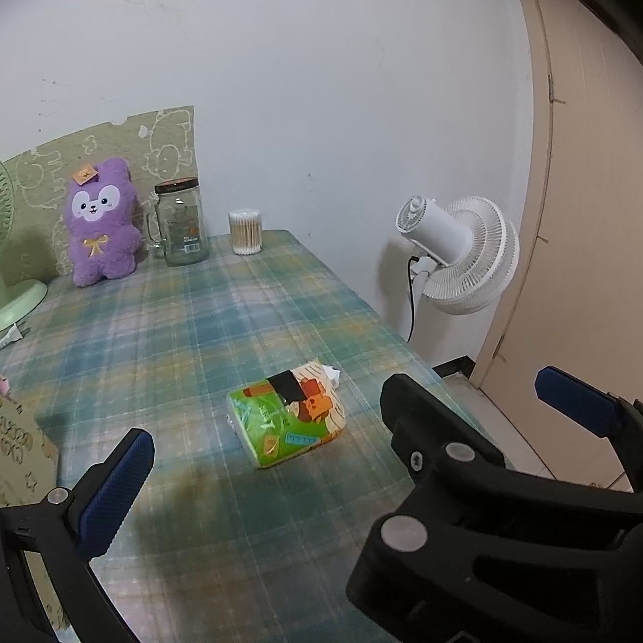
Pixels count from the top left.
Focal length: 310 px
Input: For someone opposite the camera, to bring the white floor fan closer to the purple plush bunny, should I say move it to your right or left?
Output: Right.
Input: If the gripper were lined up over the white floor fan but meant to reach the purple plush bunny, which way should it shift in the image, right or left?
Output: Left.
